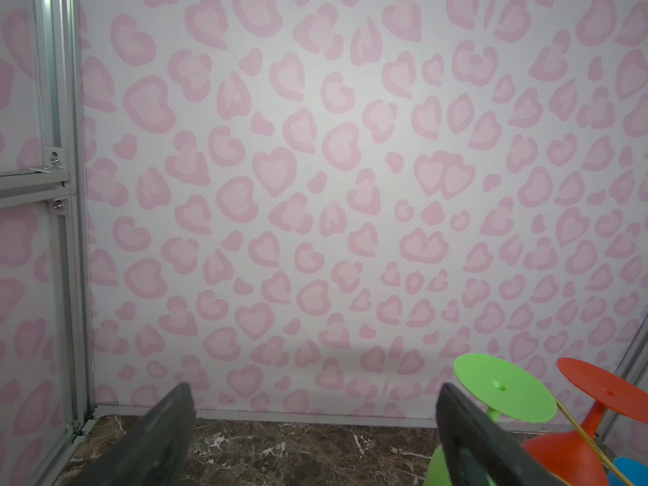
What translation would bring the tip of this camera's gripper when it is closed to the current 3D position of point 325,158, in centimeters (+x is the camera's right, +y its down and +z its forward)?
(0.6, -18.6, 36.8)

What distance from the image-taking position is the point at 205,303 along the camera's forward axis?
0.490 metres

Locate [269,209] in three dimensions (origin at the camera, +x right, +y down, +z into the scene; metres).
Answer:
(-0.096, -0.055, 0.466)

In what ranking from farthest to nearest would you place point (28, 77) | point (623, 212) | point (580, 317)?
1. point (580, 317)
2. point (623, 212)
3. point (28, 77)

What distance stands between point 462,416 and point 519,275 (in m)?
0.630

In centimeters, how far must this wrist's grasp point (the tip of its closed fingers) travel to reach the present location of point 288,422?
54.0

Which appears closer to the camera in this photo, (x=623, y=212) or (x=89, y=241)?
(x=89, y=241)

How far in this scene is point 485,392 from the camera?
24.0 cm

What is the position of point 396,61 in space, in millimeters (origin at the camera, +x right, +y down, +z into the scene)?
(116, -274, 444)

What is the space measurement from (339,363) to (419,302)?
20.4cm

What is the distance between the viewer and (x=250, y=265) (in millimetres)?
486

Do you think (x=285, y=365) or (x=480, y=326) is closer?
(x=285, y=365)

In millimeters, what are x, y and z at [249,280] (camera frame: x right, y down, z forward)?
(-139, 65, 493)

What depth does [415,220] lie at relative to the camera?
52.0cm

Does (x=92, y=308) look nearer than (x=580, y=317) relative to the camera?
Yes

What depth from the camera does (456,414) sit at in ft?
0.271

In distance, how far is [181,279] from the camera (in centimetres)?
47.1

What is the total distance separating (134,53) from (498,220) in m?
0.669

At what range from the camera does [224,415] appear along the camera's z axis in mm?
529

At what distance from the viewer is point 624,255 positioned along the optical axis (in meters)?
0.614

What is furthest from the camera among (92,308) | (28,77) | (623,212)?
(623,212)

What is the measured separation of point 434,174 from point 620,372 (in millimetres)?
704

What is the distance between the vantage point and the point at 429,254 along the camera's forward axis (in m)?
0.543

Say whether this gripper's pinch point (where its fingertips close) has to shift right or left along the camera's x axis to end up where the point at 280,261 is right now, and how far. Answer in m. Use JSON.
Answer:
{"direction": "left", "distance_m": 0.077}

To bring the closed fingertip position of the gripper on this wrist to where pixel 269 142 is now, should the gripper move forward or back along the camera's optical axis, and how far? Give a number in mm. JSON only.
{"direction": "forward", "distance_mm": 345}

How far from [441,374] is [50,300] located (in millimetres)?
751

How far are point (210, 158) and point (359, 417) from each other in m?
0.577
